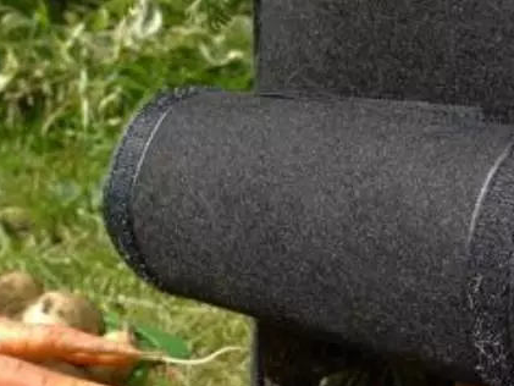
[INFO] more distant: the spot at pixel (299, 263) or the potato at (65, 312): potato at (65, 312)
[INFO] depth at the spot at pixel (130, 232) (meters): 0.969
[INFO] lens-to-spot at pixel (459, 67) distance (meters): 0.894
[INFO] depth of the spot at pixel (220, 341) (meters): 1.524
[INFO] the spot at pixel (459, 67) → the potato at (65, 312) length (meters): 0.438
